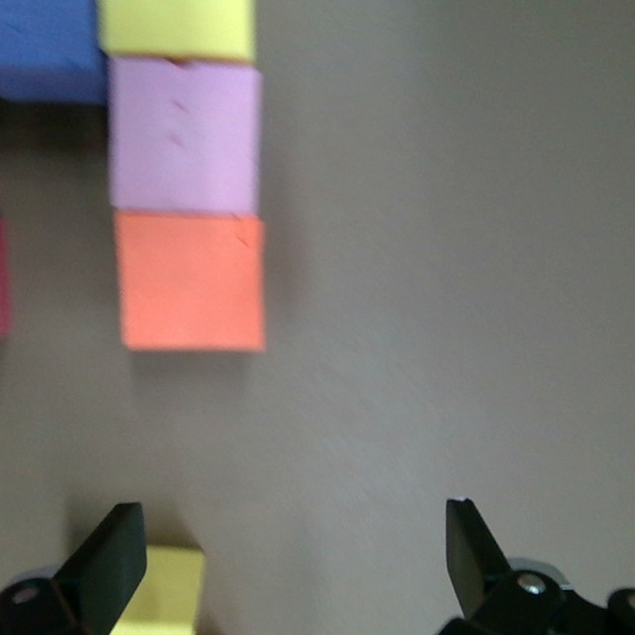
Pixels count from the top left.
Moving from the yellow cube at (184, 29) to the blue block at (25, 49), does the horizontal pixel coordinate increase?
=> no
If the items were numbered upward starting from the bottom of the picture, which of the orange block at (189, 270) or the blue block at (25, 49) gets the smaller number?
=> the orange block
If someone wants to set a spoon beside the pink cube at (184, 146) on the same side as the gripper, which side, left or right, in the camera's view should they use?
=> right
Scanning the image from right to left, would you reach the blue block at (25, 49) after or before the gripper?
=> after
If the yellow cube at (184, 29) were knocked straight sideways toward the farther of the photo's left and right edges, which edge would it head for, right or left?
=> right
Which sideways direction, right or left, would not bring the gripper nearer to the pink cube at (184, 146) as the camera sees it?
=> right
